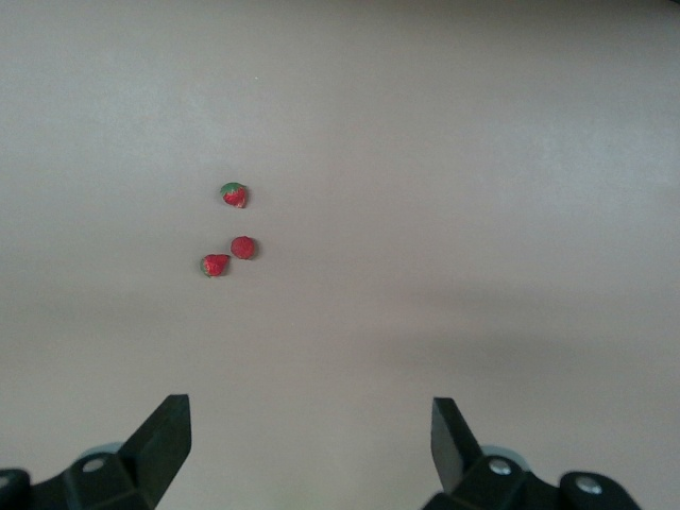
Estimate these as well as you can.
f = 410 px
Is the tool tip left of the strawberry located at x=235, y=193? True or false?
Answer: False
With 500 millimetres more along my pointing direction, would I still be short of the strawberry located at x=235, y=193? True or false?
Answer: False
